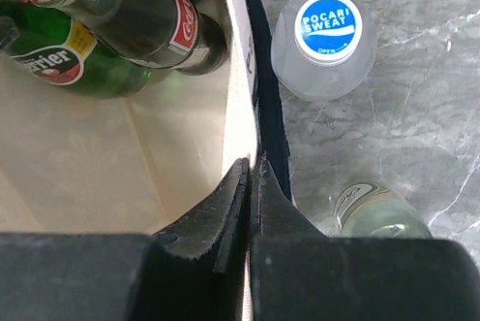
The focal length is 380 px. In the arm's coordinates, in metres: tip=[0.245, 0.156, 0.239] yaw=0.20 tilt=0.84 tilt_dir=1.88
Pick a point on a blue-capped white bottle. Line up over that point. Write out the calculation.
Blue-capped white bottle: at (323, 46)
Where the gripper would land: (291, 129)
Error right in the image ~ 0.028 m
Error up in the image ~ 0.051 m
Image right, in the arm's axes = (cos(yaw), sin(yaw)) = (cos(0.20), sin(0.20)) = (0.980, 0.199)
Image up, in the arm's axes = (-sin(yaw), cos(yaw)) = (-0.199, 0.980)
Move = error right * image right + error up * image up = 0.028 * (0.980, 0.199) + 0.051 * (-0.199, 0.980) = (0.017, 0.056) m
New position = tip + move = (0.245, 0.156) + (0.017, 0.056) = (0.262, 0.212) m
Distance to move = sqrt(0.017**2 + 0.056**2) = 0.059 m
Lined up before the move (within 0.02 m)? 0.059 >= 0.02, so no
